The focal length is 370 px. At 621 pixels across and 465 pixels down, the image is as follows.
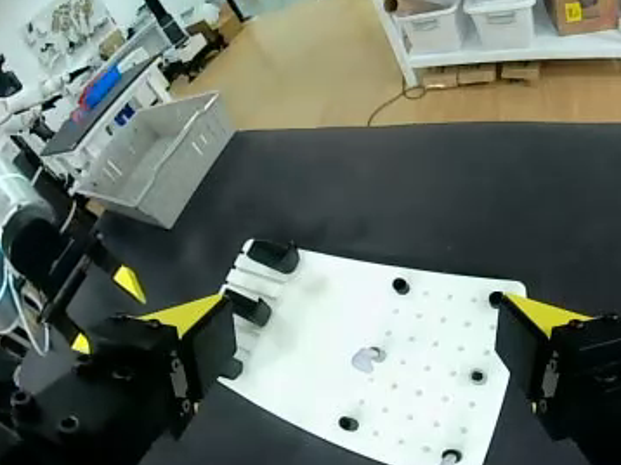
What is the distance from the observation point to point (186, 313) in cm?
10.4

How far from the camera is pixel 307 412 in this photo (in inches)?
10.87

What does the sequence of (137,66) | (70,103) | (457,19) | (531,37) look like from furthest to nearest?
(70,103) → (137,66) → (457,19) → (531,37)

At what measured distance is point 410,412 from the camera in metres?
0.237

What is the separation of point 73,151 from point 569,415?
172.8cm

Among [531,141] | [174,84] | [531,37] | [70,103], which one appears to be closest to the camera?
[531,141]

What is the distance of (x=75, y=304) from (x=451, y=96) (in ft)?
5.360

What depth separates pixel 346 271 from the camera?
0.333 metres

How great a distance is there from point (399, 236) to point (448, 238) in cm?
4.7

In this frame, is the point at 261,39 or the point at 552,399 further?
the point at 261,39

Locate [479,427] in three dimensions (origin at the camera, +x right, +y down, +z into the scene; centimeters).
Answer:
(10.5, 13.8, 20.5)

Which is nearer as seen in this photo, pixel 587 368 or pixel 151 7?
pixel 587 368

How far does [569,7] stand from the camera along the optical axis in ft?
3.306

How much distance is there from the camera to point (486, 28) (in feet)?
4.033

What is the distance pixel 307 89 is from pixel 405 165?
196.5 centimetres

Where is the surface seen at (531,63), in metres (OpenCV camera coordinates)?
(0.978, -0.743, 1.297)

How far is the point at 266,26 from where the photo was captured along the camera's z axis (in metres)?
3.447

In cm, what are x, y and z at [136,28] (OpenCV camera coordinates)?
(-247.0, -253.4, 395.9)

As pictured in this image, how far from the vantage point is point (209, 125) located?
570 mm

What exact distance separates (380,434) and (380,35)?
8.013 feet

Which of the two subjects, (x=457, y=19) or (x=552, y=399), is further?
(x=457, y=19)

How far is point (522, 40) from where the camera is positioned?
1.196m

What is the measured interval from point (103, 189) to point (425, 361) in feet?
2.340
